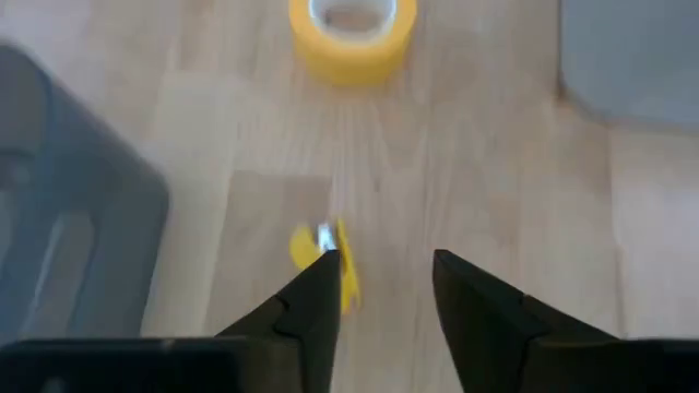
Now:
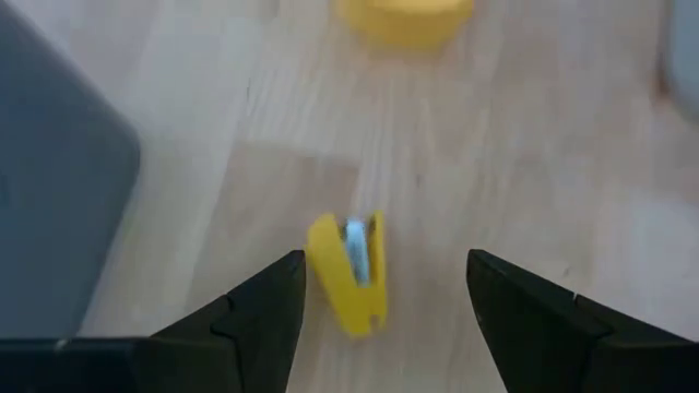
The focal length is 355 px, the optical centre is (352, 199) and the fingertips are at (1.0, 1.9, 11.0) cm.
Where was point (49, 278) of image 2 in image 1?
[116, 291]
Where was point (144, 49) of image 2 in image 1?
[158, 108]
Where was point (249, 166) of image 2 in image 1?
[246, 191]
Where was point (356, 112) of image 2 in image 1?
[323, 140]
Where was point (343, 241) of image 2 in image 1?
[316, 245]
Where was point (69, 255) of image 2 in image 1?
[127, 273]
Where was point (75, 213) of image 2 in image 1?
[129, 241]
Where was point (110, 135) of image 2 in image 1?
[146, 180]
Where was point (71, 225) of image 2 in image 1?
[127, 250]
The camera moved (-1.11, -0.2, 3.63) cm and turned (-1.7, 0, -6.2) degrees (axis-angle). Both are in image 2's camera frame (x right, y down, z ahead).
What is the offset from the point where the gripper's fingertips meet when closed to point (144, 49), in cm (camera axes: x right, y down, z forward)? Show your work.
In image 1: (158, 108)
Lens distortion: small
With the camera's turn undone = (158, 108) rotated by (1.7, 0, 6.2) degrees = (168, 76)
Disparity in y = 76 - 49 = 27 px
Pixels from centre = 76 - 199 = -123 px
Depth = (focal length × move down - pixels from centre × move ahead) / disparity = (355 × (-0.2) - (-123) × 3.63) / 27 = (-71 - (-446.49)) / 27 = 375.49 / 27 = 13.9 cm
Right of the camera = (x - centre x) × depth / focal length = (144 - 352) × 13.9 / 355 = -8.1 cm
Down from the camera = (y - centre y) × depth / focal length = (49 - 199) × 13.9 / 355 = -5.9 cm
From the fingertips = (right, down, depth) - fingertips = (-8.1, -5.9, 13.9) - (1.0, 1.9, 11.0) = (-9.1, -7.8, 2.9) cm
If I closed now, would that point be between the fingertips? no
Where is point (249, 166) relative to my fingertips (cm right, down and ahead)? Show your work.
In image 1: (246, 191)
Lens distortion: small
With the camera's turn undone = (246, 191) rotated by (1.7, 0, 6.2) degrees = (248, 169)
Disparity in y = 169 - 166 = 3 px, too small to triangulate
Depth by eye ≈ 12.4 cm
Right of the camera = (x - centre x) × depth / focal length = (249 - 352) × 12.4 / 355 = -3.6 cm
Down from the camera = (y - centre y) × depth / focal length = (166 - 199) × 12.4 / 355 = -1.2 cm
From the fingertips = (right, down, depth) - fingertips = (-3.6, -1.2, 12.4) - (1.0, 1.9, 11.0) = (-4.6, -3.1, 1.4) cm
If I closed now, would that point be between the fingertips? no
